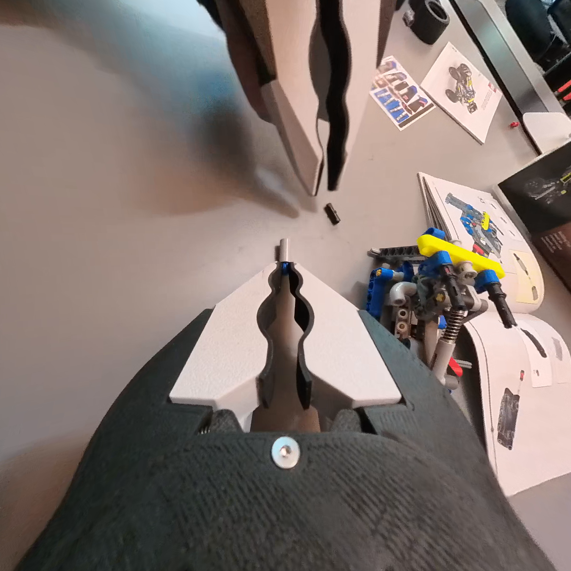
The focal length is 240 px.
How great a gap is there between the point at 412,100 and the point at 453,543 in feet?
1.172

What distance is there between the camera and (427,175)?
23.6 cm

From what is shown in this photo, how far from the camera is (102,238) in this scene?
0.128 metres

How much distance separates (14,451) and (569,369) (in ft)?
1.175

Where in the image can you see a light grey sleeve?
(284, 249)

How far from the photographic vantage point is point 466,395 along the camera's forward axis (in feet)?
0.589

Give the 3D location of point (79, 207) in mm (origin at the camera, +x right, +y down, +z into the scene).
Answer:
(-111, -42, 129)

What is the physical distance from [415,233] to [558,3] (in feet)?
8.910

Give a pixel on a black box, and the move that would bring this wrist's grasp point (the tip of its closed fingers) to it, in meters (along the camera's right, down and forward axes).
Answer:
(544, 197), offset (0.265, -0.075, 0.093)

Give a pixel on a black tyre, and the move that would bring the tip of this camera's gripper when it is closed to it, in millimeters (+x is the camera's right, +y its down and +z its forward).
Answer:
(432, 21), offset (183, -313, 145)

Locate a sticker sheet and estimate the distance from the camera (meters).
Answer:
[398,92], 0.262 meters

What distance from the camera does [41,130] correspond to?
0.435 feet

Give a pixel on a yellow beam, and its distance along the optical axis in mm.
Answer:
[460,255], 125 mm

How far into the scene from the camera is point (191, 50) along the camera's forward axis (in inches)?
7.23

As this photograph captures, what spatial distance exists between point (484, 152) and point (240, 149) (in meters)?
0.303

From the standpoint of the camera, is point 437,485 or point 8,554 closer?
point 437,485

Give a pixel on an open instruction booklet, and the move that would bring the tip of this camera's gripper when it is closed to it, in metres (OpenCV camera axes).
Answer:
(509, 386), offset (0.167, 0.090, 0.026)

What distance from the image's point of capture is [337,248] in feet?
0.585

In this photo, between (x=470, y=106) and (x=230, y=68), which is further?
(x=470, y=106)

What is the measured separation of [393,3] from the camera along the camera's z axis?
12.1cm

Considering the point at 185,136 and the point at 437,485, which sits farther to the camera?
the point at 185,136

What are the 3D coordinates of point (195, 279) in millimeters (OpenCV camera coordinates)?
(-52, -3, 139)

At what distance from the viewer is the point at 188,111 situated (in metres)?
0.168
